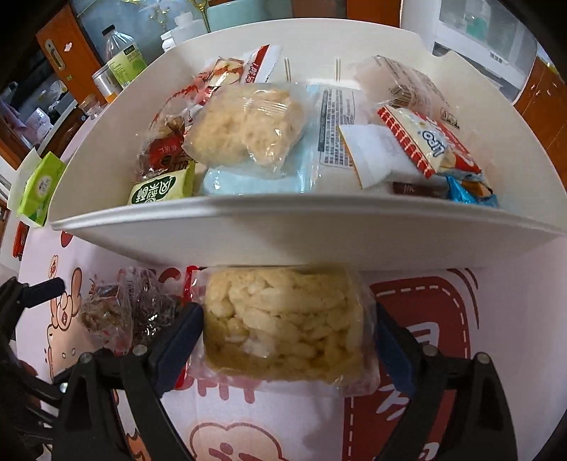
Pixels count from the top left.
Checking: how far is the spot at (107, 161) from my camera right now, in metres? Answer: 0.112 m.
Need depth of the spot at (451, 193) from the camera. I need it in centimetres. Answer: 9.4 cm.
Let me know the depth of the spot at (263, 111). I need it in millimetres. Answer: 109 mm.
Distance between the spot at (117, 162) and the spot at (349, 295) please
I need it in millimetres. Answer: 181 mm.
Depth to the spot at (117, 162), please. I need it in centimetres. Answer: 12.1 cm.
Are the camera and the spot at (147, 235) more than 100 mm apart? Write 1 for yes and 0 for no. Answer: 0
